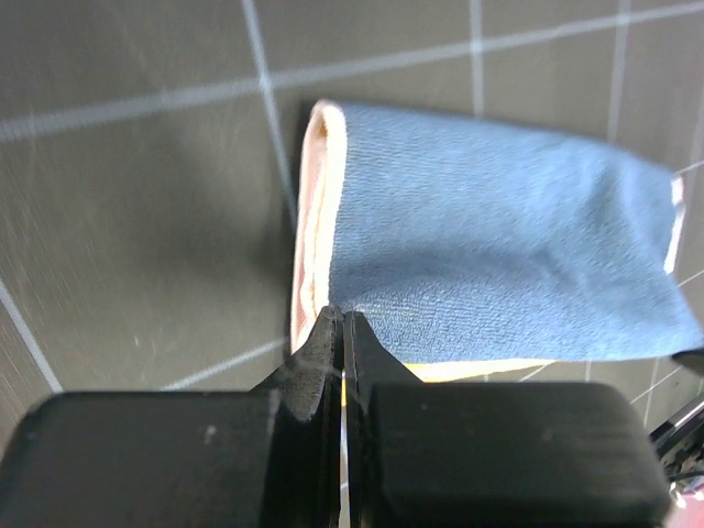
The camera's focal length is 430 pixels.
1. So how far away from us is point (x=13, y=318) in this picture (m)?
0.145 m
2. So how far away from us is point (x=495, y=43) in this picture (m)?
0.204 m
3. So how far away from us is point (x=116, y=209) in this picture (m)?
0.150 m
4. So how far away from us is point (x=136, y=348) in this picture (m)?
0.168 m
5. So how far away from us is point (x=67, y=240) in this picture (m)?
0.145 m
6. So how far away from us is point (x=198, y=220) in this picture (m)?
0.164 m
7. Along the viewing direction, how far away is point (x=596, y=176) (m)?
0.240 m
